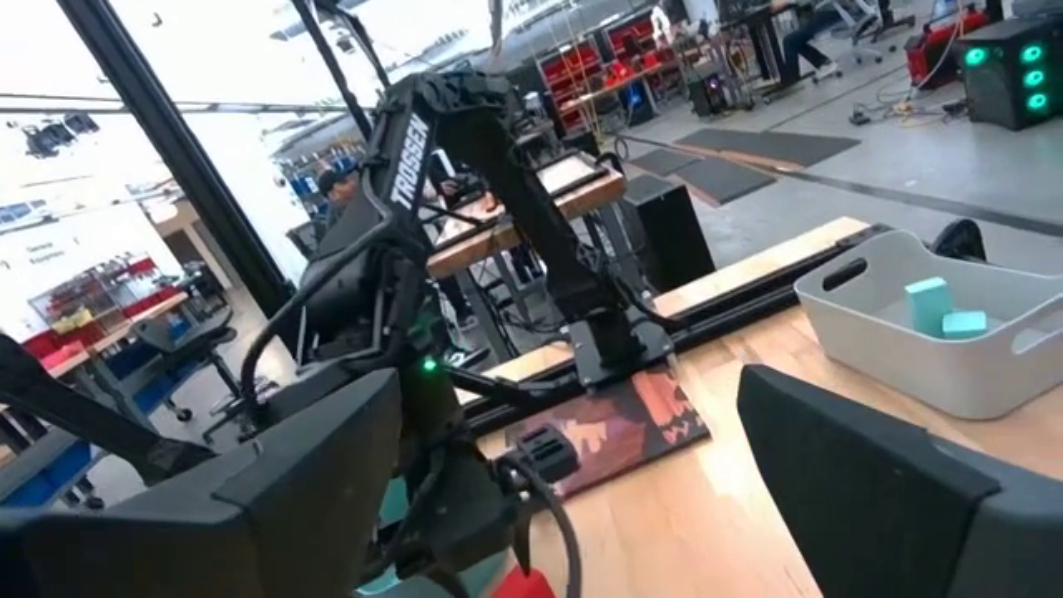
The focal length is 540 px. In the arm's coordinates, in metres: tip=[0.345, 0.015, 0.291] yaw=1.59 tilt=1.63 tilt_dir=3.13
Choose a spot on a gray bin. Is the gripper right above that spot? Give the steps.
Gray bin: pixel (975, 376)
Going straight down, the gripper lands: below the image
Error right in the image ≈ 0.234 m
Error up in the image ≈ 0.257 m
Image right, in the arm's axes = (cos(yaw), sin(yaw)) = (cos(1.59), sin(1.59)) = (-0.019, 1.000)
Image up, in the arm's axes = (-sin(yaw), cos(yaw)) = (-1.000, -0.019)
Move = error right × image right + error up × image up = 0.234 × (-0.019, 1.000) + 0.257 × (-1.000, -0.019) = (-0.261, 0.229) m
Goal = tip + move = (0.345, 0.015) + (-0.261, 0.229) = (0.084, 0.244) m
Distance to move = √((-0.261)² + 0.229²) = 0.347 m
Lined up (within 0.02 m)? 0.347 ≥ 0.02, so no
